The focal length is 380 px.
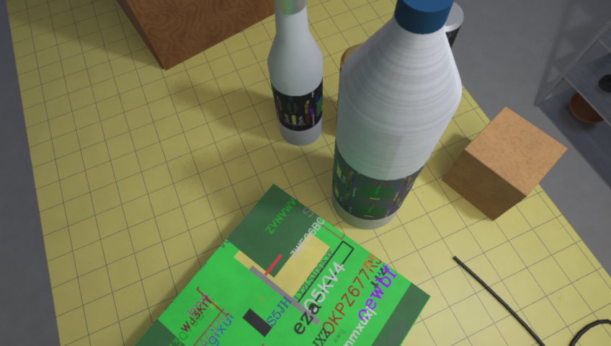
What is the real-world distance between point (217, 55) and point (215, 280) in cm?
35.6

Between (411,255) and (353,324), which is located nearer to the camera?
(353,324)

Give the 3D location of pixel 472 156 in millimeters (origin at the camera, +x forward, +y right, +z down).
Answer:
(415, 181, -18)

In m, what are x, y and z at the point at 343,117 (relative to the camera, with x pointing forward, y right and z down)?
(0.291, 0.029, -0.042)

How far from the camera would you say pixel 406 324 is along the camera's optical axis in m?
0.374

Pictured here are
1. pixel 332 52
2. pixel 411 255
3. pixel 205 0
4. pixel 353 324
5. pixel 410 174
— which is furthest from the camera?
pixel 332 52

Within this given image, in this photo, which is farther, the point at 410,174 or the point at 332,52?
the point at 332,52

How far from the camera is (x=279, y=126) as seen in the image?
0.509 metres

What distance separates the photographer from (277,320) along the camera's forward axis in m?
0.379

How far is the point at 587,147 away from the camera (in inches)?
57.39

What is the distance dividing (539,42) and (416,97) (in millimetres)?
1805

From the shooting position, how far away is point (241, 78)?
0.575 meters

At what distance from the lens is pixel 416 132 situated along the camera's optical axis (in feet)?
0.854

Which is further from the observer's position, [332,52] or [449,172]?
[332,52]

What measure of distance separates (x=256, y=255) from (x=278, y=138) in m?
0.183

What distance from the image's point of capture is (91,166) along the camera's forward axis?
0.522 meters

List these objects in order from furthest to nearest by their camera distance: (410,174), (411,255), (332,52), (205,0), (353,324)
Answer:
(332,52), (205,0), (411,255), (353,324), (410,174)

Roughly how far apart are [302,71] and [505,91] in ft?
4.832

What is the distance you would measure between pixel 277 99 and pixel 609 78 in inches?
56.80

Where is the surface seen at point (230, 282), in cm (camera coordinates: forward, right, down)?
(39.6, -7.7, 11.3)

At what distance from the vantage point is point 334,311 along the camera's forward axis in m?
0.381

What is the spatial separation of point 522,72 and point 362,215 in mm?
1542

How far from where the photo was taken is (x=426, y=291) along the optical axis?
440 millimetres
